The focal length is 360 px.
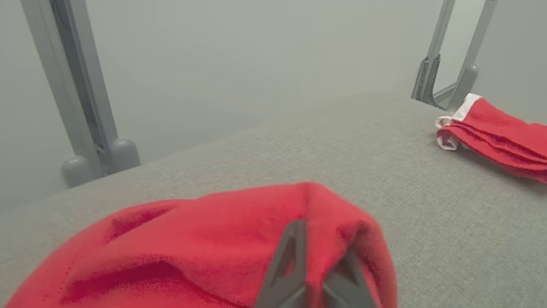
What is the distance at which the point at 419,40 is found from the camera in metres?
1.054

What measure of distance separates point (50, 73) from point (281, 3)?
402 millimetres

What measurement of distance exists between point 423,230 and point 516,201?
119mm

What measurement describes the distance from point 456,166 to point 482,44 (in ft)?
2.732

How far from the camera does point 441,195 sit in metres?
0.309

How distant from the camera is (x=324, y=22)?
0.793 metres

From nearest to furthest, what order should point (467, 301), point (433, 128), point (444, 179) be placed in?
1. point (467, 301)
2. point (444, 179)
3. point (433, 128)

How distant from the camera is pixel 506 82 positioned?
96.6cm

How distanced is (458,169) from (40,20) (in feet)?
1.728

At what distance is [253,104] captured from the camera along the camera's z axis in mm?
783

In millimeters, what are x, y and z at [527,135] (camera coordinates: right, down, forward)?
(262, -21, 344)

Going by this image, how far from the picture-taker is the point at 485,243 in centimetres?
25.6

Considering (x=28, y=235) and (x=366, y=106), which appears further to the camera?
(x=366, y=106)

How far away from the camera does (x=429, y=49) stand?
3.638ft

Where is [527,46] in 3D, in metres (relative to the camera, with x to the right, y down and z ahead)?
(0.667, -0.290, 0.902)

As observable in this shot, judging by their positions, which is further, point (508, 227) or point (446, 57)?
point (446, 57)

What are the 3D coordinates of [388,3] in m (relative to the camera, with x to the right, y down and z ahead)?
(0.282, -0.364, 0.895)

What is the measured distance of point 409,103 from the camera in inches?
20.01

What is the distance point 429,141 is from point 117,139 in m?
0.494

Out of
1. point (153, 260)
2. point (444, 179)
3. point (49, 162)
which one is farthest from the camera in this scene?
point (49, 162)

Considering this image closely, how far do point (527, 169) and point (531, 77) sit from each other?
2.539 feet

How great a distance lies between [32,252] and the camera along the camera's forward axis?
9.96 inches
